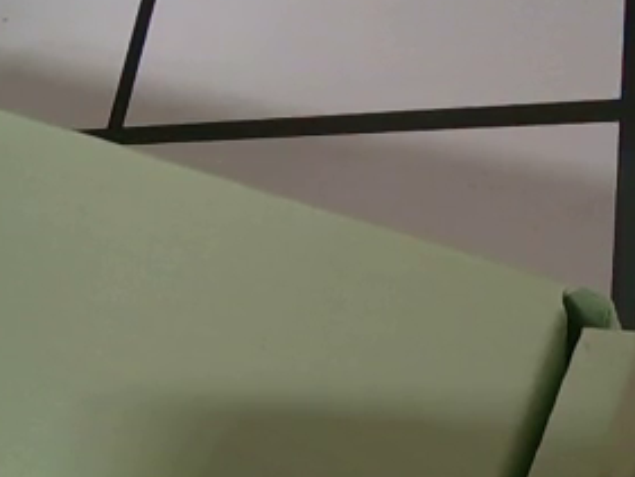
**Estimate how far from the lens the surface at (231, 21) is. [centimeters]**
17.6

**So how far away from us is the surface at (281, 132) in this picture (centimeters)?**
16.1

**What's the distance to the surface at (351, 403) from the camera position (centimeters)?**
9.8

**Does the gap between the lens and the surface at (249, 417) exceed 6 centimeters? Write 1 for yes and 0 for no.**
1

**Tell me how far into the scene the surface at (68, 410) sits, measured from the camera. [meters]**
0.113

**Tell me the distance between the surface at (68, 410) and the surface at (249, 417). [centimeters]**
2.5

